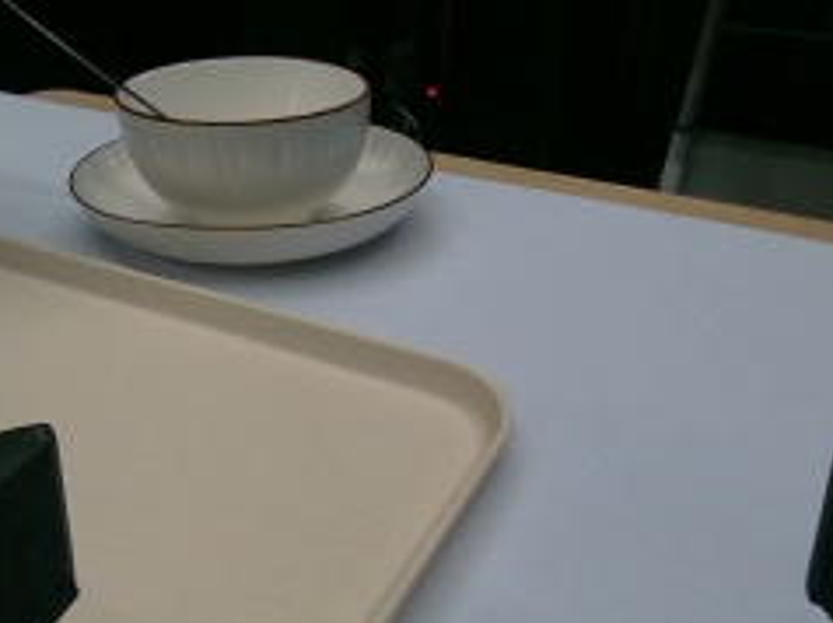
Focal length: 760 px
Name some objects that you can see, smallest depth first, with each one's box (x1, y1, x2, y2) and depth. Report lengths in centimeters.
- white cup: [116, 56, 371, 224]; 30.3 cm
- white saucer: [70, 126, 434, 266]; 38.1 cm

